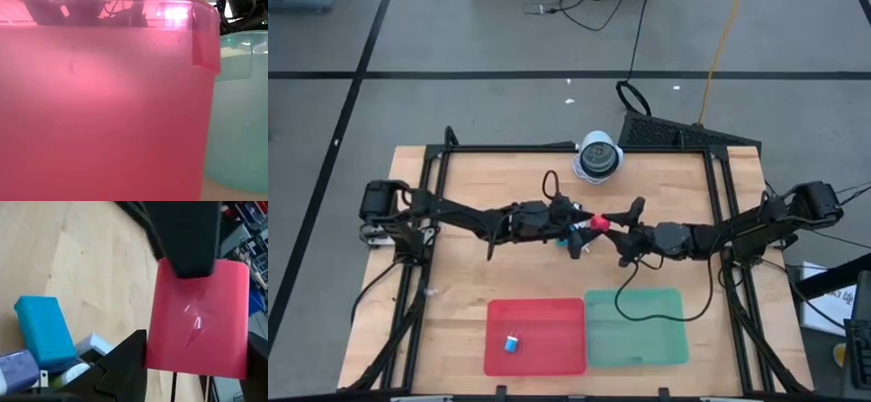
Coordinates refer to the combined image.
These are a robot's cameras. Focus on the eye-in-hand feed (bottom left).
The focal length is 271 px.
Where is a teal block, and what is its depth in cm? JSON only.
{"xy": [45, 330], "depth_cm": 22.5}
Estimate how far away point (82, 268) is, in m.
0.36
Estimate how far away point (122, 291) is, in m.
0.41
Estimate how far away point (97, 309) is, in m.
0.34
